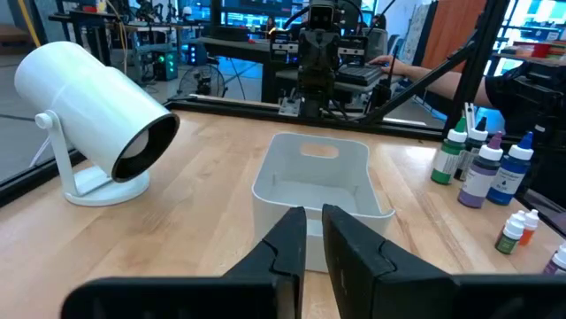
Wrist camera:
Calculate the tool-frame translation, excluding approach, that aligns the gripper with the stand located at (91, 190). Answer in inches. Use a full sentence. The in-plane displacement from the gripper axis to the stand located at (91, 190) amounts to 10.4 in to the left and 4.1 in down.
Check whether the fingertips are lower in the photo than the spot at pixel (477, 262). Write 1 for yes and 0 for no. 0.
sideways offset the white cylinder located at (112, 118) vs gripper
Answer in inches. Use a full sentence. Measured left/right from the fingertips, the white cylinder located at (112, 118) sits 7.9 in to the left.
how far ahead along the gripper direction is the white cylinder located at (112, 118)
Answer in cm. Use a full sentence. The forward distance from the fingertips along the tool axis to the white cylinder located at (112, 118) is 21.5 cm.
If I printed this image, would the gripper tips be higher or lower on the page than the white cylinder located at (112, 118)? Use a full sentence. In the image, the gripper tips appear lower than the white cylinder located at (112, 118).
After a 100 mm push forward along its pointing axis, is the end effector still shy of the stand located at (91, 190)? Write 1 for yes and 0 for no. 1
